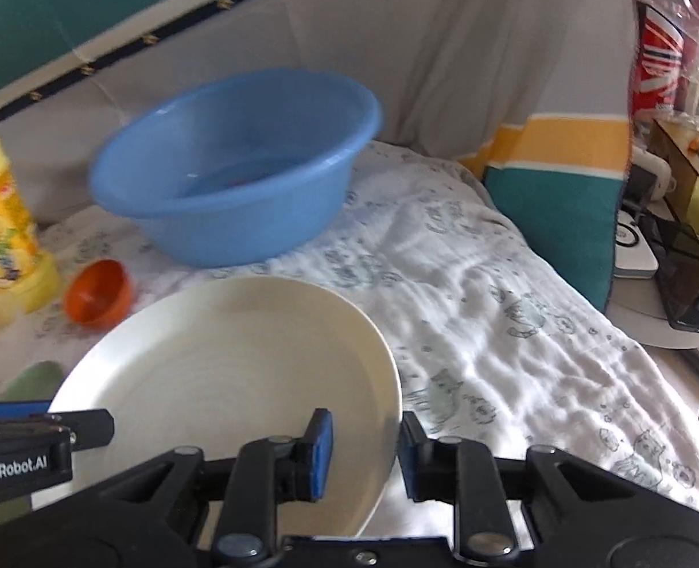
Operator: Need depth of the spot at (211,162) from the camera.
Robot: about 482 mm
Operator: The spot at (217,28) is it farther from camera than the spot at (248,412)? Return a boolean.
Robot: true
Operator: depth from camera for the spot at (184,206)
Robot: about 272 mm
Operator: Tell me the distance from the viewpoint to the spot at (120,296).
Robot: about 306 mm
Operator: How far into the scene is the spot at (273,377), counting from the camera?
Robot: about 182 mm
Operator: Estimate the distance between the camera and the spot at (284,333).
Robot: about 194 mm
Operator: If I drew a straight line from the spot at (273,377) to the spot at (211,162), how long would it be?
Robot: about 379 mm
